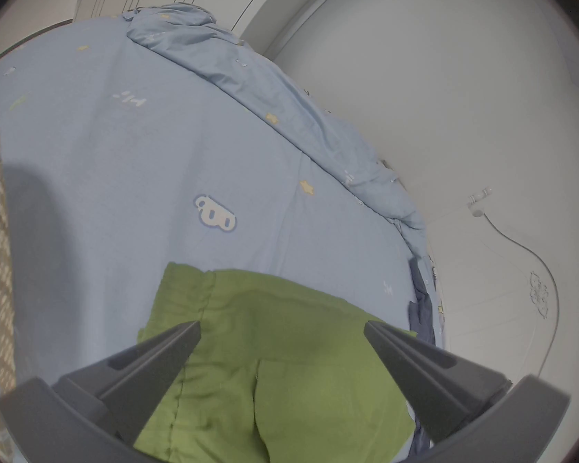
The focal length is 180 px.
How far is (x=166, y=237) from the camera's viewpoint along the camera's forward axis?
0.142m

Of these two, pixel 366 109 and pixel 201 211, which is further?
pixel 366 109

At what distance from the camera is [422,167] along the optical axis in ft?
4.227

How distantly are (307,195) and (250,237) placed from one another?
158mm

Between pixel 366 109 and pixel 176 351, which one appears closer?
pixel 176 351

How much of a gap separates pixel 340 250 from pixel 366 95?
1300 mm

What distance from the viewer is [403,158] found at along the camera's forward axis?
4.217 feet

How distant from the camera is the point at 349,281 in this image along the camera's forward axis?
297mm

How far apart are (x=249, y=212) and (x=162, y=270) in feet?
0.398

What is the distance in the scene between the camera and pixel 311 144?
0.402 meters

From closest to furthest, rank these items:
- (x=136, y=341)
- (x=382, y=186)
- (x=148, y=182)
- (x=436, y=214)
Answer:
1. (x=136, y=341)
2. (x=148, y=182)
3. (x=382, y=186)
4. (x=436, y=214)

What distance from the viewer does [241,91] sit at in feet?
1.042

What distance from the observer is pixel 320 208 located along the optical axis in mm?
331

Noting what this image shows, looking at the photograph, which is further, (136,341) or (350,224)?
(350,224)

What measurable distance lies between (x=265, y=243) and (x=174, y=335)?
0.154 meters

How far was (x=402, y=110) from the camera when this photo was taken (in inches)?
40.14

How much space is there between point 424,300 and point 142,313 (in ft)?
2.379

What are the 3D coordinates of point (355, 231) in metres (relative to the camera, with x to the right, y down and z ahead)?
(0.150, -0.001, 0.390)

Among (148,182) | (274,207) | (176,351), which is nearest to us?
(176,351)

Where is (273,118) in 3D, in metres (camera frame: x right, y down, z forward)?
(-0.034, -0.250, 0.356)

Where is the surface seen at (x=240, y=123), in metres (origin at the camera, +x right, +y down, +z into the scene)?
(-0.087, -0.199, 0.290)

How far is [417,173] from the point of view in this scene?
4.429 ft

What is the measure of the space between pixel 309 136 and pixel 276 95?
127 mm
